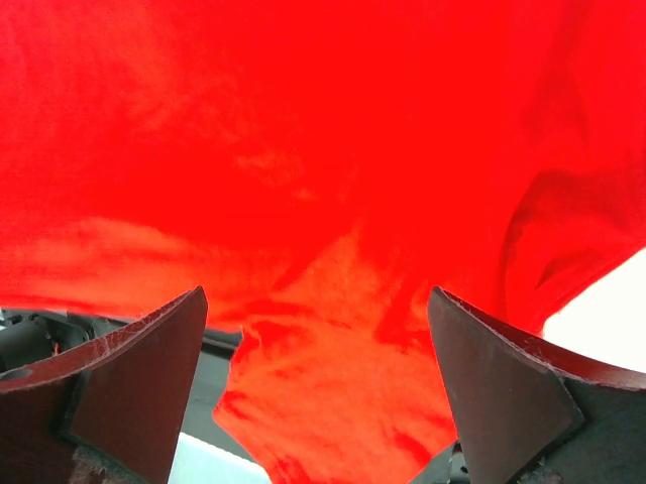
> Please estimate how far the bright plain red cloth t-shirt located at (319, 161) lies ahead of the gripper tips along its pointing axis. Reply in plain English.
The axial distance from the jaws to the bright plain red cloth t-shirt located at (319, 161) is 13.0cm.
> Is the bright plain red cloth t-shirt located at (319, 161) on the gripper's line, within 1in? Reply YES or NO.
NO
